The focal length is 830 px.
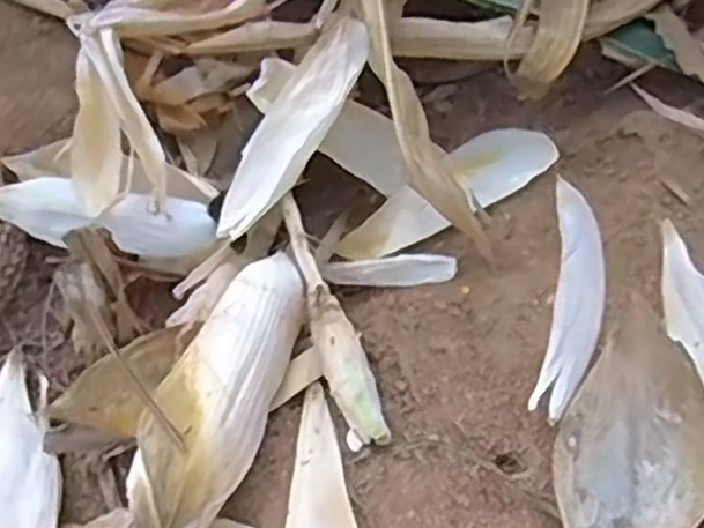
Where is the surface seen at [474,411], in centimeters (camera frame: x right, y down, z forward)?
(8.7, 10.5, 59.9)

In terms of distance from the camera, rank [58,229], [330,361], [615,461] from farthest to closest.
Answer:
[58,229] > [330,361] > [615,461]

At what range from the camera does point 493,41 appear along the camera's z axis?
0.748 m

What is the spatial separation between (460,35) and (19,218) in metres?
0.425

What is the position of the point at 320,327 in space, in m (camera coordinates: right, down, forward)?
(-0.024, 0.048, 0.632)

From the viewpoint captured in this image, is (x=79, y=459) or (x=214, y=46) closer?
(x=79, y=459)

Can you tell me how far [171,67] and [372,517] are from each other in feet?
1.639

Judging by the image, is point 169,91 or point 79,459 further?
point 169,91

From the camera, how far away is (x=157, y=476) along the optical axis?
21.65 inches

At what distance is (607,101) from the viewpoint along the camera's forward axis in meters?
0.813

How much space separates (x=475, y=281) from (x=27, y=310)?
1.321ft

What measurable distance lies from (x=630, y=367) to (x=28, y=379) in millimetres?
464

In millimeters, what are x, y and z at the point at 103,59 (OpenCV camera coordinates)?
(-227, -186, 736)

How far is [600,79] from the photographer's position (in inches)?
32.85

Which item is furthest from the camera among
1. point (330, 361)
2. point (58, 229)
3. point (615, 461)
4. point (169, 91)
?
point (169, 91)

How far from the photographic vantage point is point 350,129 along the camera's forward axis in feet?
2.499

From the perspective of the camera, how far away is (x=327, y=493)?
1.863 ft

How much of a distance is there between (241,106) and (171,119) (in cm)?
6.9

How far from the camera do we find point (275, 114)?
73.8 centimetres

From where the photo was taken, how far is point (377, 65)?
70.8 cm

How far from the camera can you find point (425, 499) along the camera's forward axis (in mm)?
569

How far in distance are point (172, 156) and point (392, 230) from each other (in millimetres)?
237
